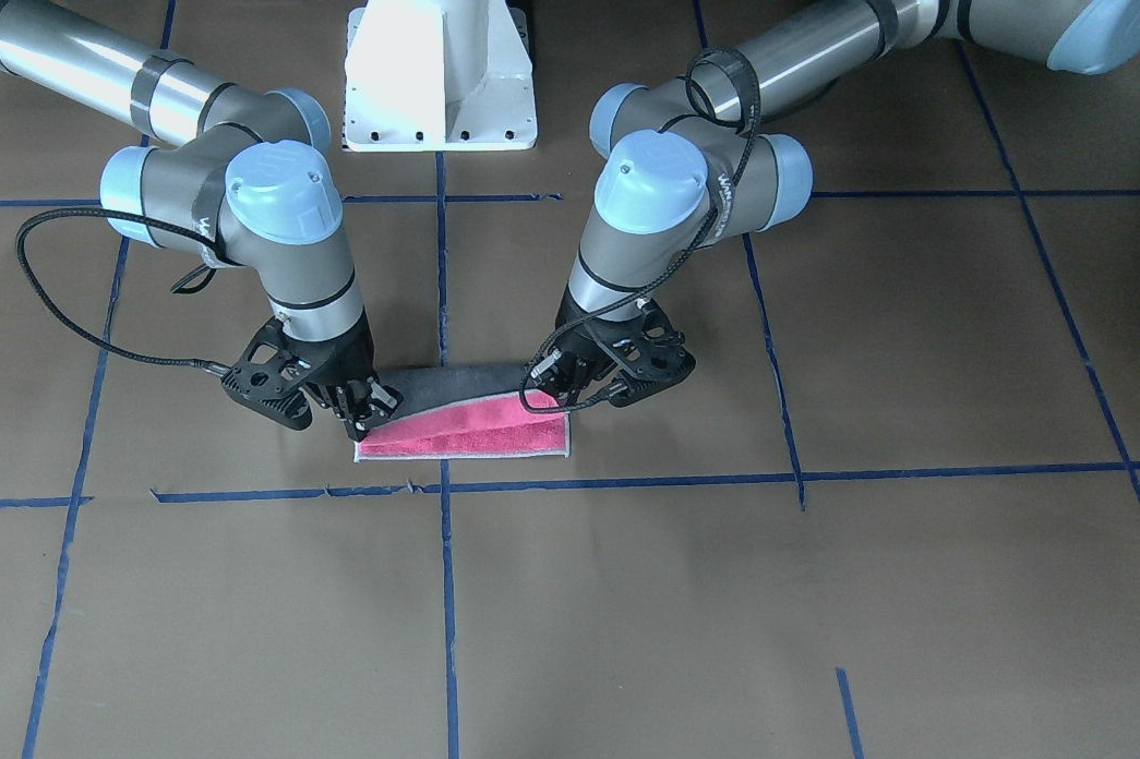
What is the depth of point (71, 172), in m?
0.984
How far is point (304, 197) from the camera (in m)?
0.533
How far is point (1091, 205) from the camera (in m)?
1.046
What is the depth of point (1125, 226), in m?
1.028
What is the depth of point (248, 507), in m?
0.816
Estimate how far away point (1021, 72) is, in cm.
113.0
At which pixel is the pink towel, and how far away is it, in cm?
(453, 412), 84.2 cm
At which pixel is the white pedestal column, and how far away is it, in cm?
(420, 75), 100.5 cm
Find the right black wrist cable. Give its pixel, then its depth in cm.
(198, 281), 92.6 cm
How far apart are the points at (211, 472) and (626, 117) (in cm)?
56.9
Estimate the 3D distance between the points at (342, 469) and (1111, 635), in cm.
84.3
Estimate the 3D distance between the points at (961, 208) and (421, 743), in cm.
96.7
